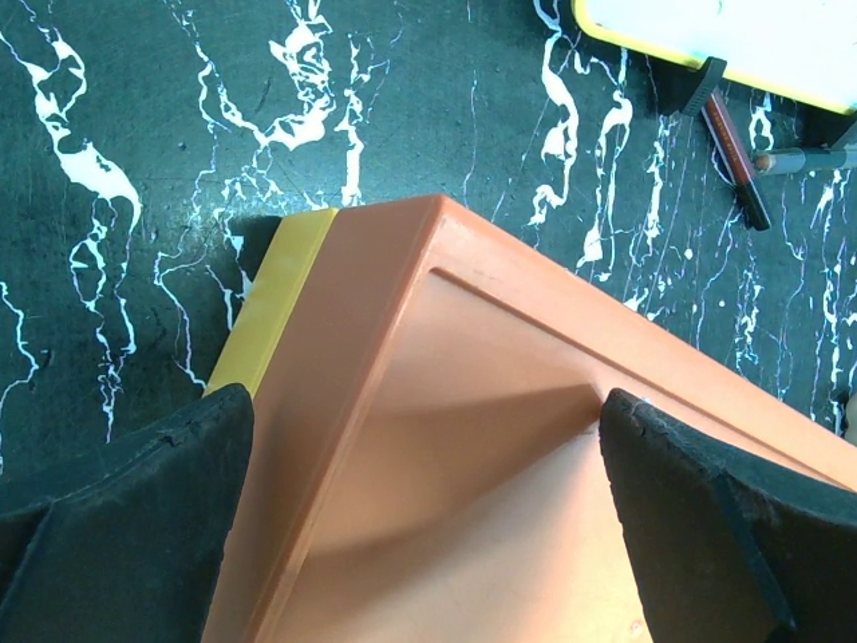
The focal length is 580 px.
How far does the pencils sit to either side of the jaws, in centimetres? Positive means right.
+18.8
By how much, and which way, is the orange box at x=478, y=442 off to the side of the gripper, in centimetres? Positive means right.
+1.4
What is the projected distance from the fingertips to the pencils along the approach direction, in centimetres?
23.3
